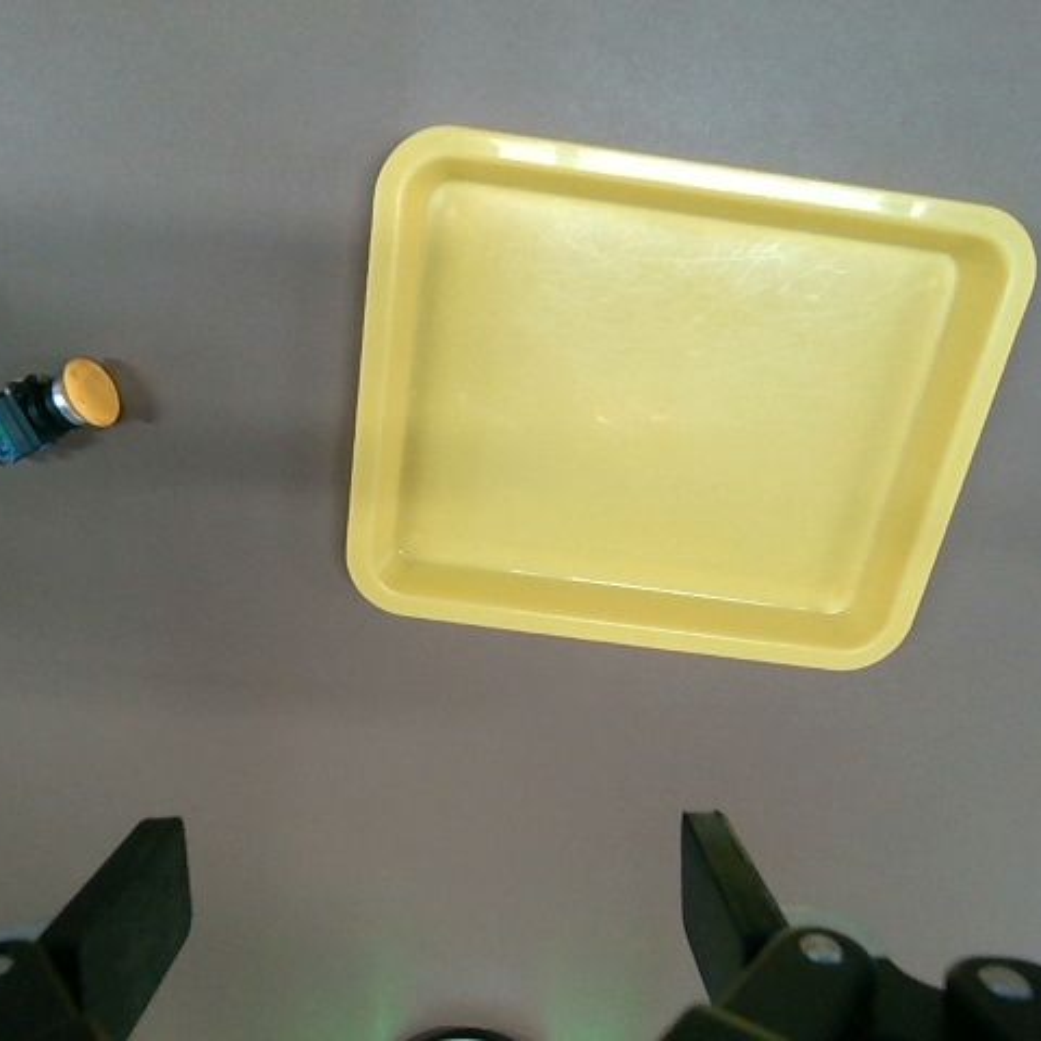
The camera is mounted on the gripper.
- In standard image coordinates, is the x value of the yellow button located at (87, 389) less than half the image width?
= yes
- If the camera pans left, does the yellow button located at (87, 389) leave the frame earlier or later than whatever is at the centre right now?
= later
